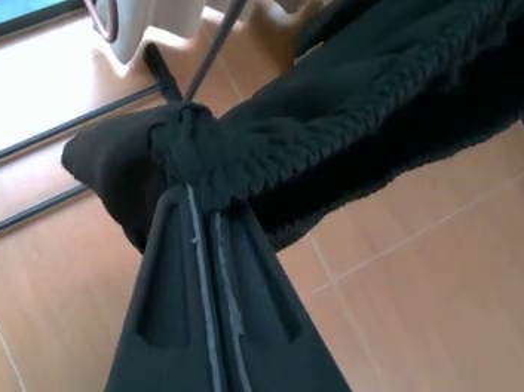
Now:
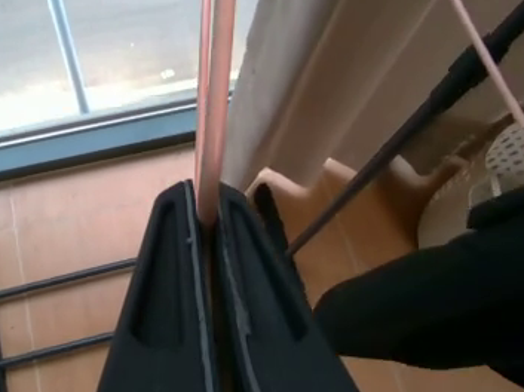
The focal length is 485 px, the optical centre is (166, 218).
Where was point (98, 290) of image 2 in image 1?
[10, 171]
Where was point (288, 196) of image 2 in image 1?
[175, 51]
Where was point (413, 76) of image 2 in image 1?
out of view
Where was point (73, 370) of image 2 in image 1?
[3, 252]
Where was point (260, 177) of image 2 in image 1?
[146, 37]
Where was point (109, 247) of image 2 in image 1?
[11, 128]
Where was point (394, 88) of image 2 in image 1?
out of view
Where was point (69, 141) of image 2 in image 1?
out of view
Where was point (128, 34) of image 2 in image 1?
out of view
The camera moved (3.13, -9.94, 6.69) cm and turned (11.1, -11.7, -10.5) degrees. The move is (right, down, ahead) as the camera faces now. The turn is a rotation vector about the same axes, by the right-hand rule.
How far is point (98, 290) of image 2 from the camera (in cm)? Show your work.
Match in image 1: (10, 171)
Lens distortion: small
Without the rotation = (10, 171) rotated by (-11.1, 11.7, 10.5) degrees = (116, 247)
Shift in y = 247 - 290 = -43 px
Pixels from centre = 247 - 218 = 29 px
Depth = (focal length * move down - pixels from centre * move ahead) / shift = (485 * (-9.94) - 29 * 6.69) / (-43) = (-4820.9 - 194.01) / (-43) = -5014.91 / (-43) = 116.6 cm
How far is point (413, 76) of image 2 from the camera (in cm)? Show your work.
Match in image 1: out of view, so can't triangulate
Estimated depth ~ 84.9 cm
